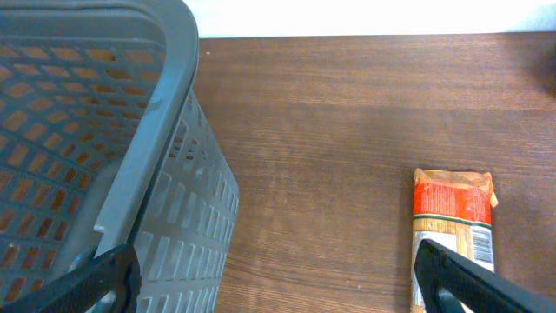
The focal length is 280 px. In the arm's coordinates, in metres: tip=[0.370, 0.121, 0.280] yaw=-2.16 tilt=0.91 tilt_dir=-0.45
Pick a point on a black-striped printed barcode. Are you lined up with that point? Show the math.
Black-striped printed barcode: pixel (481, 237)
Going straight down, the gripper lands at: (317, 281)
Gap right in the image ≈ 0.189 m
Gap up in the image ≈ 0.045 m
Image right, in the arm's axes = (cos(yaw), sin(yaw)) = (cos(-2.16), sin(-2.16)) = (-0.556, -0.831)
Image up, in the arm's axes = (-sin(yaw), cos(yaw)) = (0.831, -0.556)
Move = gap right × image right + gap up × image up = 0.189 × (-0.556, -0.831) + 0.045 × (0.831, -0.556) = (-0.068, -0.182) m
Goal = tip + move = (0.370, 0.121) + (-0.068, -0.182) = (0.302, -0.061) m
Distance to move = √((-0.068)² + (-0.182)²) = 0.194 m
Lined up (within 0.02 m)? 0.194 ≥ 0.02, so no
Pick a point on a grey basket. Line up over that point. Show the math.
Grey basket: pixel (74, 164)
Going straight down, the gripper lands at: (317, 281)
Gap right in the image ≈ -0.335 m
Gap up in the image ≈ 0.147 m
Image right, in the arm's axes = (cos(yaw), sin(yaw)) = (cos(-2.16), sin(-2.16)) = (-0.556, -0.831)
Image up, in the arm's axes = (-sin(yaw), cos(yaw)) = (0.831, -0.556)
Move = gap right × image right + gap up × image up = -0.335 × (-0.556, -0.831) + 0.147 × (0.831, -0.556) = (0.308, 0.197) m
Goal = tip + move = (0.370, 0.121) + (0.308, 0.197) = (0.678, 0.318) m
Distance to move = √(0.308² + 0.197²) = 0.366 m
Lined up already (within 0.02 m)? 0.366 ≥ 0.02, so no
